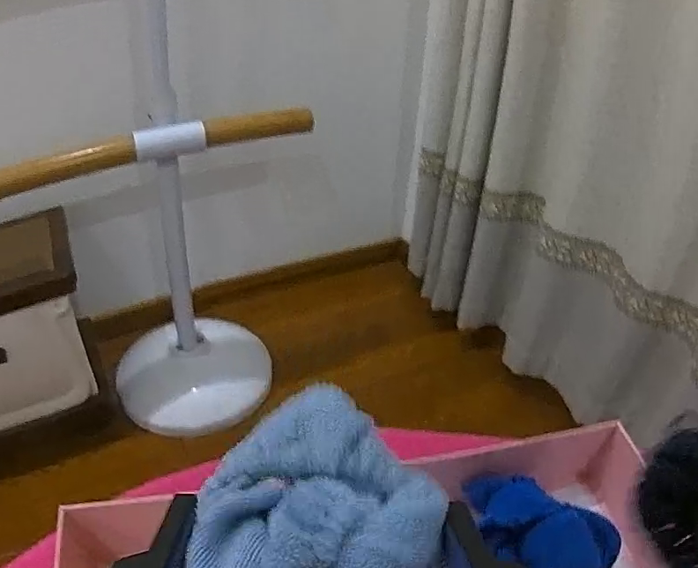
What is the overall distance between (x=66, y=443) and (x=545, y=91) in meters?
1.285

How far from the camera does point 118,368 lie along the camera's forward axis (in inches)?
48.67

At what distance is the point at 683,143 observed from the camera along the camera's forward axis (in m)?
0.818

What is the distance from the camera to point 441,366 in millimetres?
1411

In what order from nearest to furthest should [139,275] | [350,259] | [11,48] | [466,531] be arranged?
[466,531] → [11,48] → [139,275] → [350,259]

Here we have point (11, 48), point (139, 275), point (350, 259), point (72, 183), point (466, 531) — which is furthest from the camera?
point (350, 259)

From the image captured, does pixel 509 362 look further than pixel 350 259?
No

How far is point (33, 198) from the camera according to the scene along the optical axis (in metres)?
1.038

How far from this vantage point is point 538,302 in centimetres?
119.2

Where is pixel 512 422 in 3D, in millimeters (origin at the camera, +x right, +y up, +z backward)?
(397, -324, -1268)

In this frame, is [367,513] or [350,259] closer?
[367,513]

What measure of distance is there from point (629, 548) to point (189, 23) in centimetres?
111.8

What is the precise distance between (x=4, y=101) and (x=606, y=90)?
110.7 cm

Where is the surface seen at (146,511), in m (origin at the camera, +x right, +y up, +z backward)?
(-0.110, -0.121, -0.268)

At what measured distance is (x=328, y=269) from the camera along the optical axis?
1608 mm

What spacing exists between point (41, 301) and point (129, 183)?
36.2cm

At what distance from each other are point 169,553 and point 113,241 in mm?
1228

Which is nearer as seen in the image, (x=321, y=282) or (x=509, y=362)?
(x=509, y=362)

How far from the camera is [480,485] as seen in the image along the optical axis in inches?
12.13

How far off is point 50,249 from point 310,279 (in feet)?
2.622

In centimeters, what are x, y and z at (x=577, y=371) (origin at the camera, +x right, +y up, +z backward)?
(53.0, -18.8, -119.6)

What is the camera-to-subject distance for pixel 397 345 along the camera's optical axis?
1464 millimetres

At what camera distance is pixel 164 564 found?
0.084 metres
